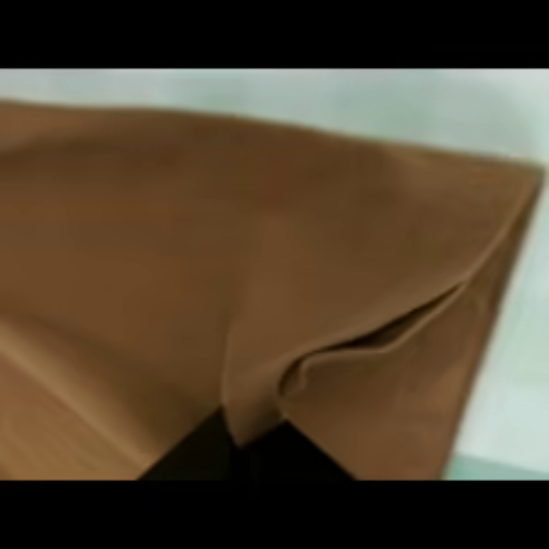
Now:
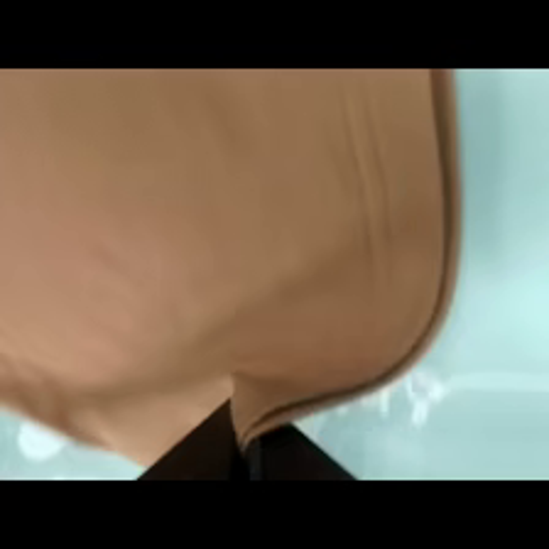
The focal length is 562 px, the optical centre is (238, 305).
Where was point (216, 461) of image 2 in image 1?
on the gripper
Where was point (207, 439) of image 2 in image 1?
on the gripper
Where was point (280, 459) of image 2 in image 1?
on the gripper
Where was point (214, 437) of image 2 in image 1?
on the gripper
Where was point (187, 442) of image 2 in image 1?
on the gripper
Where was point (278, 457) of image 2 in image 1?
on the gripper
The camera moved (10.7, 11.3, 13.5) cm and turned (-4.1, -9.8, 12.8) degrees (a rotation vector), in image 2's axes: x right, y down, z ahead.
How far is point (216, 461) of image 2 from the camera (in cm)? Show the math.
Match in image 1: it moves with the camera, so can't triangulate
Estimated depth ≈ 14.1 cm
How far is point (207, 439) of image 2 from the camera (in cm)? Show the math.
Match in image 1: it moves with the camera, so can't triangulate
Estimated depth ≈ 15.5 cm
